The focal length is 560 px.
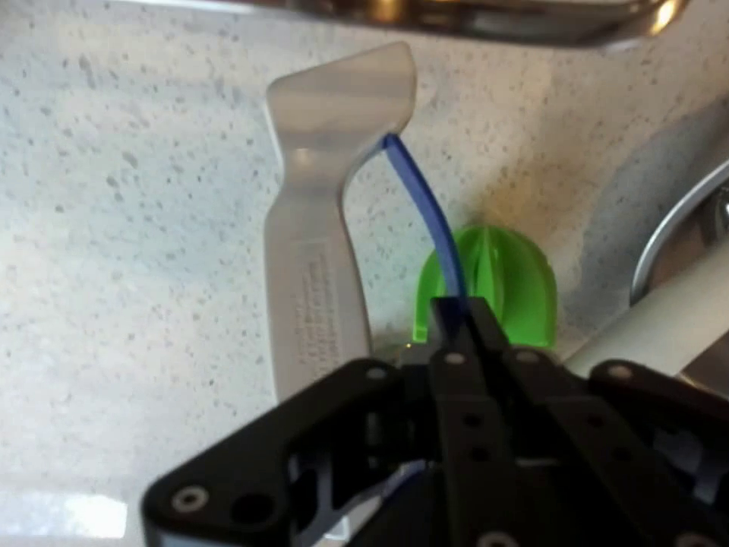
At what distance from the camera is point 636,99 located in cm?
24.0

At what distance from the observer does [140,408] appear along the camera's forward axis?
0.26 m

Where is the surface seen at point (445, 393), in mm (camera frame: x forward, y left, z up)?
(109, -16, -23)

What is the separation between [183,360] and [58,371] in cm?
5.1

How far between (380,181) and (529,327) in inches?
3.27

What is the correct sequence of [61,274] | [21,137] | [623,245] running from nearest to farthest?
[21,137] < [61,274] < [623,245]

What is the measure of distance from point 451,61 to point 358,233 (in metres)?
0.08

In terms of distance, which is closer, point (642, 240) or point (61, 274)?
point (61, 274)

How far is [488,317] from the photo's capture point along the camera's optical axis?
0.500 feet

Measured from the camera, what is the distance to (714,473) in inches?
4.11

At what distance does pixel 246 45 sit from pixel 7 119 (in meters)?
0.08

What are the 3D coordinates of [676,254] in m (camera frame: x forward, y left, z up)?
(0.233, -0.129, 0.008)

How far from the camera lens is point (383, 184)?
231 millimetres

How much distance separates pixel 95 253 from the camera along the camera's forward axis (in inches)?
8.44

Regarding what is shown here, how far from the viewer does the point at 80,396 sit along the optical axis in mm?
245

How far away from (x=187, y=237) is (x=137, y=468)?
0.427ft

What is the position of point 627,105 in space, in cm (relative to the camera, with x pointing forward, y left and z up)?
(24.0, -11.2, 7.2)

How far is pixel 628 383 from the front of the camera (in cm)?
11.7

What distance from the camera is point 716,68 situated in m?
0.24

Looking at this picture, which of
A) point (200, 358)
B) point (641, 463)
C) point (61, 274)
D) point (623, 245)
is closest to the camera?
point (641, 463)

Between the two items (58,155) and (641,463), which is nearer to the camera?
(641,463)

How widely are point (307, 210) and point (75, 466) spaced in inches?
7.49

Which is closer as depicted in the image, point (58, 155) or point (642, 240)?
point (58, 155)
